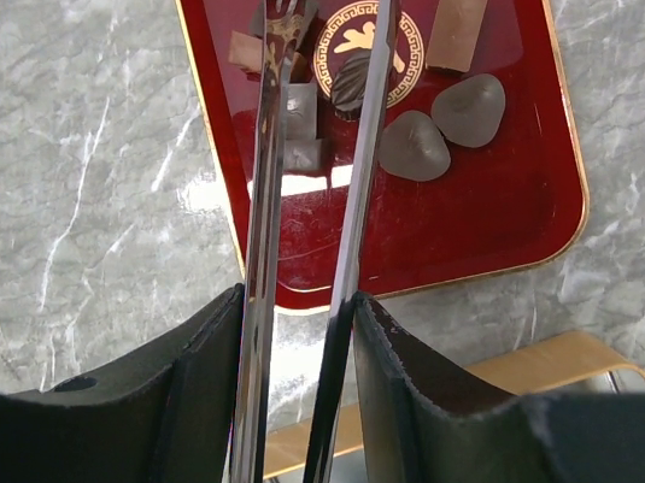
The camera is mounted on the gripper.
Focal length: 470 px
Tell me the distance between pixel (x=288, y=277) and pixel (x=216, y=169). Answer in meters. 0.071 m
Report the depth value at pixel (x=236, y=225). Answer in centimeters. 23.8 cm
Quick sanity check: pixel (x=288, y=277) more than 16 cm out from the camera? yes
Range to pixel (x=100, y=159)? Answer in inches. 10.5 in
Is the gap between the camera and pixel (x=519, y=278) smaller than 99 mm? no
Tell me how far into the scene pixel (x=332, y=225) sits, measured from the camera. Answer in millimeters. 249 mm
